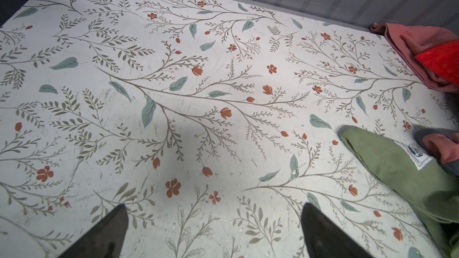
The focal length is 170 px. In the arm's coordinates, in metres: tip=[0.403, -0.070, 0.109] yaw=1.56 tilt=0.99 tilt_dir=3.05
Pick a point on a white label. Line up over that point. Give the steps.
White label: pixel (420, 157)
Going straight down, the gripper lands at: (201, 217)
Gap right in the picture ~ 0.274 m
Gap up in the picture ~ 0.059 m
Picture right, in the arm's axes = (cos(yaw), sin(yaw)) = (cos(1.56), sin(1.56)) = (0.011, 1.000)
Picture up, in the arm's axes = (-sin(yaw), cos(yaw)) = (-1.000, 0.011)
Move = gap right * picture right + gap up * picture up = 0.274 * (0.011, 1.000) + 0.059 * (-1.000, 0.011) = (-0.056, 0.275) m
Goal = tip + move = (0.403, -0.070) + (-0.056, 0.275) = (0.347, 0.205) m
Length of the move = sqrt((-0.056)**2 + 0.275**2) = 0.281 m
Lined up to begin with (within 0.02 m)? 0.281 >= 0.02, so no
